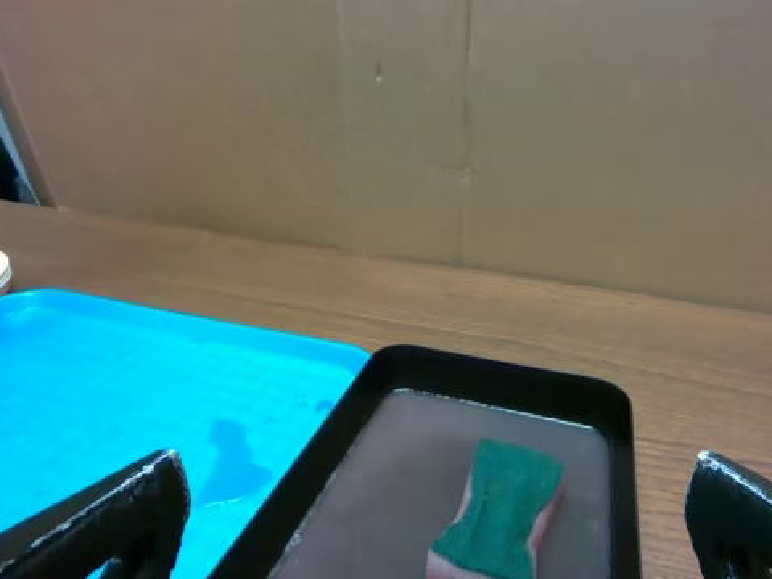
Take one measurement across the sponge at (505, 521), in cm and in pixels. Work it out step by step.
Physical size ~ 4.7 cm
Opposite edges: (459, 507), (544, 534)
Apparent size = sqrt((544 - 459)**2 + (534 - 507)**2) = 89 px
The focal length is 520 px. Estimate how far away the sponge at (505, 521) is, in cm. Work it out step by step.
Depth = focal length * physical size / apparent size = 520 * 4.7 / 89 = 27.5 cm
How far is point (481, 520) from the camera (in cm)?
27.5
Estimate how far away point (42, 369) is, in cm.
43.1
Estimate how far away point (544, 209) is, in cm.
59.8
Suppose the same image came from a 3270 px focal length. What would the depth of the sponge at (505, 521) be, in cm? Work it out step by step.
Depth = focal length * physical size / apparent size = 3270 * 4.7 / 89 = 172.7 cm
